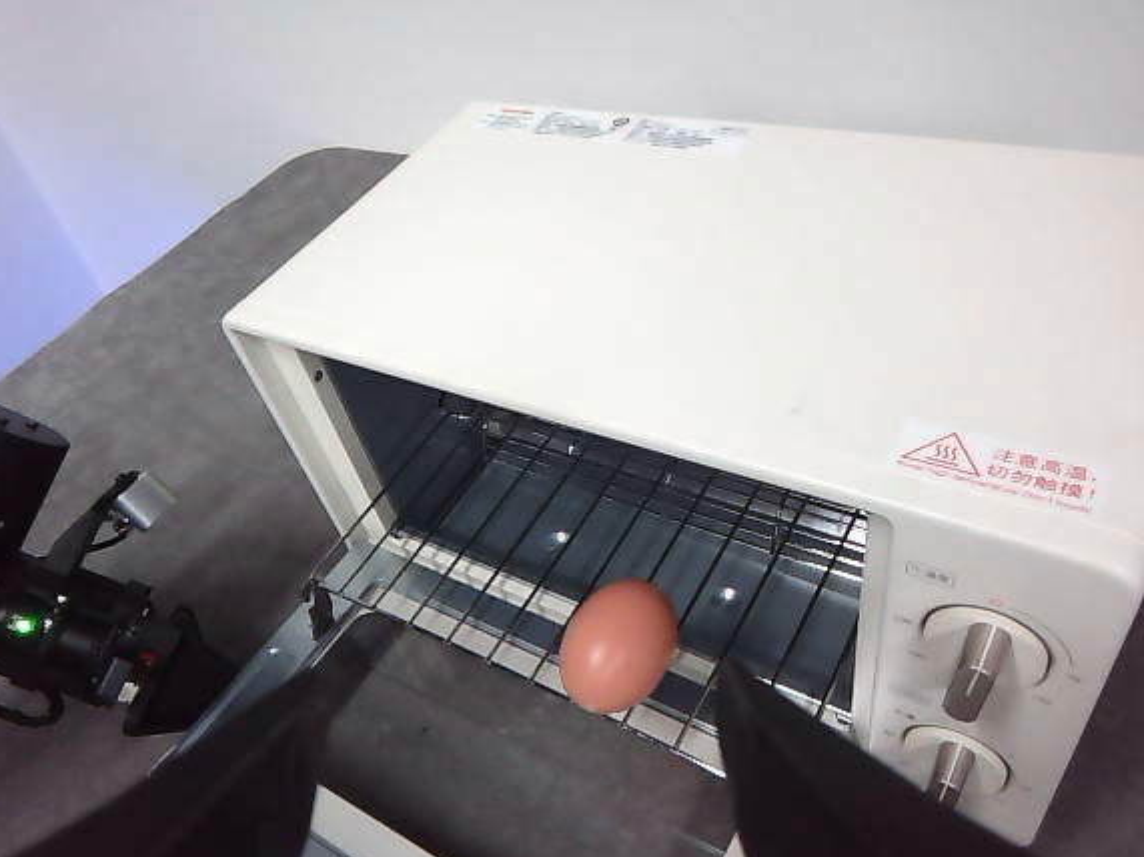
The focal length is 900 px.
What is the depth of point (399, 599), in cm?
52.1
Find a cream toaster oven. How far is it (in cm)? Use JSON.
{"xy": [704, 261], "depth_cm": 35.9}
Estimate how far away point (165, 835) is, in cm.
7.9
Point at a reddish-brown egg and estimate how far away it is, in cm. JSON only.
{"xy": [620, 645], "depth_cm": 37.5}
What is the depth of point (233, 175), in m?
1.041
